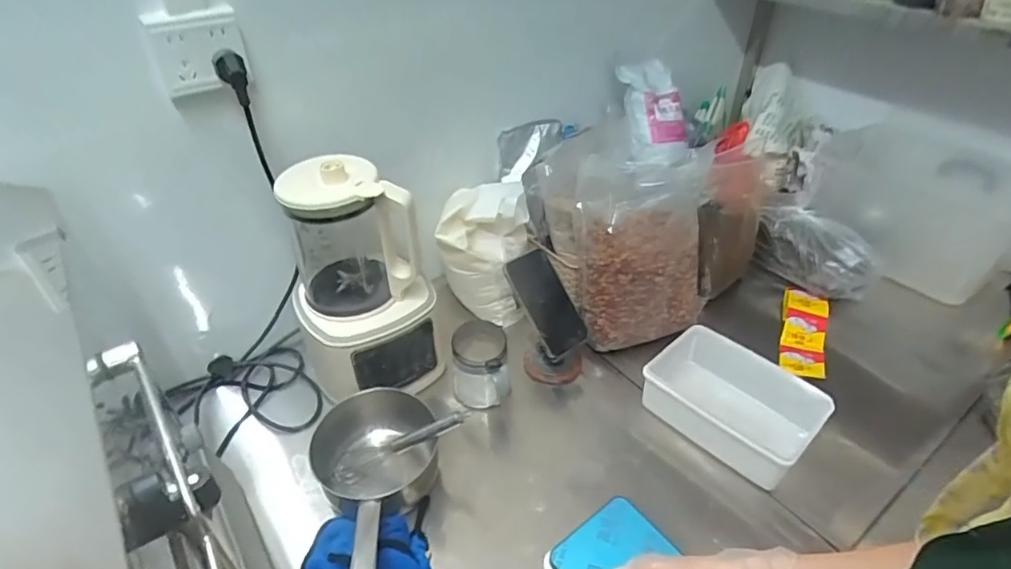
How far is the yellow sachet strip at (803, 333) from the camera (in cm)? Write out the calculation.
Edge pixels: (805, 292), (801, 377)
Physical span across the line of sight ≈ 14.4 cm
Span in pixels = √((805 - 801)² + (377 - 292)²) = 85 px
Focal length ≈ 550 px
Distance from the camera = focal length · physical span / span in pixels = 550 · 14.4 / 85 = 93.2 cm
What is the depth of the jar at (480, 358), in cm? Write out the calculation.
Edge pixels: (477, 319), (483, 409)
Physical span across the line of sight ≈ 13.4 cm
Span in pixels = √((483 - 477)² + (409 - 319)²) = 90 px
Distance from the camera = focal length · physical span / span in pixels = 550 · 13.4 / 90 = 81.9 cm
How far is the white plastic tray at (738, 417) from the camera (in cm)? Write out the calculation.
Edge pixels: (660, 351), (805, 450)
Physical span across the line of sight ≈ 24.9 cm
Span in pixels = √((805 - 660)² + (450 - 351)²) = 176 px
Distance from the camera = focal length · physical span / span in pixels = 550 · 24.9 / 176 = 77.8 cm
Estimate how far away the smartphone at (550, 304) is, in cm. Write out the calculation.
Edge pixels: (521, 255), (572, 349)
Physical span across the line of sight ≈ 16.2 cm
Span in pixels = √((572 - 521)² + (349 - 255)²) = 107 px
Distance from the camera = focal length · physical span / span in pixels = 550 · 16.2 / 107 = 83.3 cm
